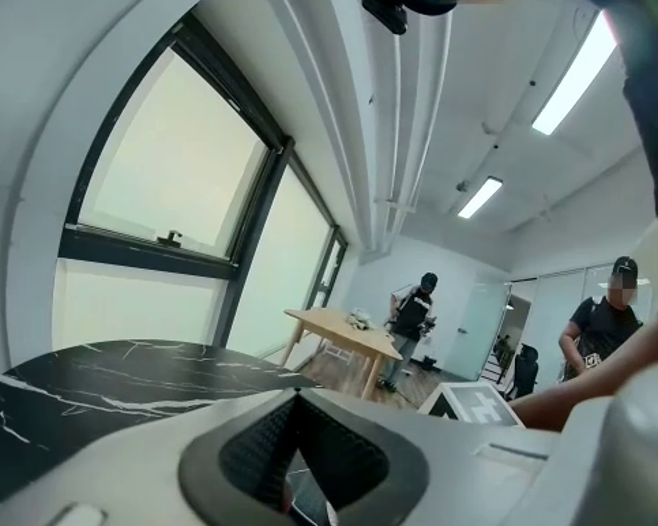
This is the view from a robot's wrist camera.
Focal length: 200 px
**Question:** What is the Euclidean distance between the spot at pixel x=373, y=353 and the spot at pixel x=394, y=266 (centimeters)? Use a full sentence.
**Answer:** The real-world distance between the spot at pixel x=373, y=353 and the spot at pixel x=394, y=266 is approximately 340.7 centimeters.

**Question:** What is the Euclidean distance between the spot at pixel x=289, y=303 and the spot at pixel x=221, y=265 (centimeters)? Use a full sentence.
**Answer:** The real-world distance between the spot at pixel x=289, y=303 and the spot at pixel x=221, y=265 is approximately 131.9 centimeters.

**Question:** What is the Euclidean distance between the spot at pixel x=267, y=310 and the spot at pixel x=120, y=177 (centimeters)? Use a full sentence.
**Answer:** The real-world distance between the spot at pixel x=267, y=310 and the spot at pixel x=120, y=177 is approximately 150.5 centimeters.

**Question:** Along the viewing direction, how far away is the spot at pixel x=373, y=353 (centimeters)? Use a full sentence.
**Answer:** The z-distance from the camera to the spot at pixel x=373, y=353 is 117.5 centimeters.

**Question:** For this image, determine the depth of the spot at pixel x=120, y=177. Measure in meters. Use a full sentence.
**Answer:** The spot at pixel x=120, y=177 sits 0.465 meters from the camera.

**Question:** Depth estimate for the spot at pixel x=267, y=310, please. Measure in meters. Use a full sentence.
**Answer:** In camera coordinates, the spot at pixel x=267, y=310 has a depth of 1.767 meters.

